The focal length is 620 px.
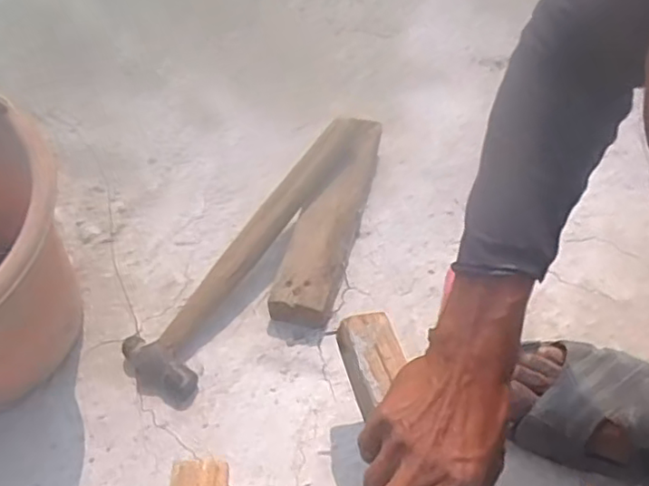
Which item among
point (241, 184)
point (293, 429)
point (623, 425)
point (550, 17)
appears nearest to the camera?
point (550, 17)

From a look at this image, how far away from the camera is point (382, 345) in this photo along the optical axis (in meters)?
0.46

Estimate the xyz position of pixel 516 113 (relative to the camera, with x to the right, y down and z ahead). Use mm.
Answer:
(121, -81, 390)

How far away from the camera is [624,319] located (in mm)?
610

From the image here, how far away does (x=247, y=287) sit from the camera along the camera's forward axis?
2.043ft

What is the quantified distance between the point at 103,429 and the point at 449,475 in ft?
1.04

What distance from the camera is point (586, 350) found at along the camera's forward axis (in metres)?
0.54

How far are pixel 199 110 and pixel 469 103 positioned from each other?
34.3 centimetres

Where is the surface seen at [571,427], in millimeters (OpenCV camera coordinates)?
(201, 150, 504)

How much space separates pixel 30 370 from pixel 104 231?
0.576 ft

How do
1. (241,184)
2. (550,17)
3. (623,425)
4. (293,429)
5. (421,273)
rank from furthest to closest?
(241,184) → (421,273) → (293,429) → (623,425) → (550,17)

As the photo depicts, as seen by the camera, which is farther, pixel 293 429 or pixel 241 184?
pixel 241 184

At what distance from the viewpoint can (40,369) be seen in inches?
22.30

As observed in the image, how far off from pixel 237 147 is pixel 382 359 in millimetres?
385

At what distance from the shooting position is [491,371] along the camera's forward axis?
39.6 centimetres

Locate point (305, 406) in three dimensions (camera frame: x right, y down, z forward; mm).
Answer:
(-17, 146, 554)

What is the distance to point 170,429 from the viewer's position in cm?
54.1

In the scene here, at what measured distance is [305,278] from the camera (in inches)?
23.18

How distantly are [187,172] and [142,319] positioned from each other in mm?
190

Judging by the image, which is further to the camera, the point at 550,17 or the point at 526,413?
the point at 526,413

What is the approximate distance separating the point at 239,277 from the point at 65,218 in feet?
0.75

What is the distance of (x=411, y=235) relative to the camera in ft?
2.18

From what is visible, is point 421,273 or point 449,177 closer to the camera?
point 421,273
